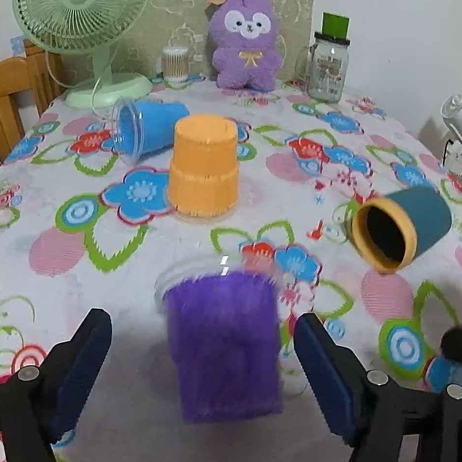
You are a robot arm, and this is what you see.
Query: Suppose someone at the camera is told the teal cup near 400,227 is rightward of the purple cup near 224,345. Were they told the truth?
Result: Yes
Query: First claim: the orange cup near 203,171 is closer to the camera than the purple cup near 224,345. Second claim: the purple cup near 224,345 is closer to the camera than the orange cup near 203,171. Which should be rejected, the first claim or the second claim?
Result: The first claim
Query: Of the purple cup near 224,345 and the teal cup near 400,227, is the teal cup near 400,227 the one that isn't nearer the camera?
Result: Yes
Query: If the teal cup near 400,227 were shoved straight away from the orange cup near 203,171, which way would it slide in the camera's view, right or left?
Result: Right
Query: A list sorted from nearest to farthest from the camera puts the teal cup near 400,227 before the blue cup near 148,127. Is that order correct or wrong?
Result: Correct
